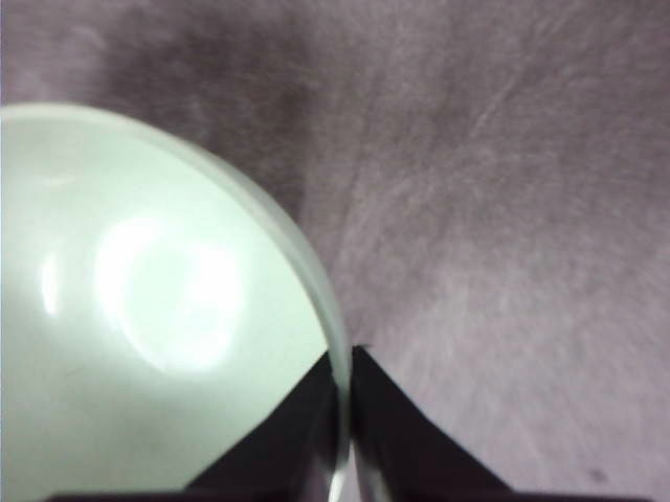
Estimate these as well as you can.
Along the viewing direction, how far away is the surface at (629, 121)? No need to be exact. 14 cm
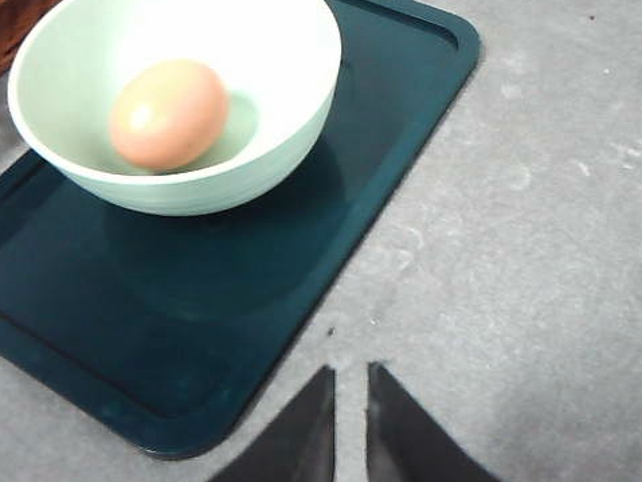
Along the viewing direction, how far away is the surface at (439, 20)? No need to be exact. 33 cm
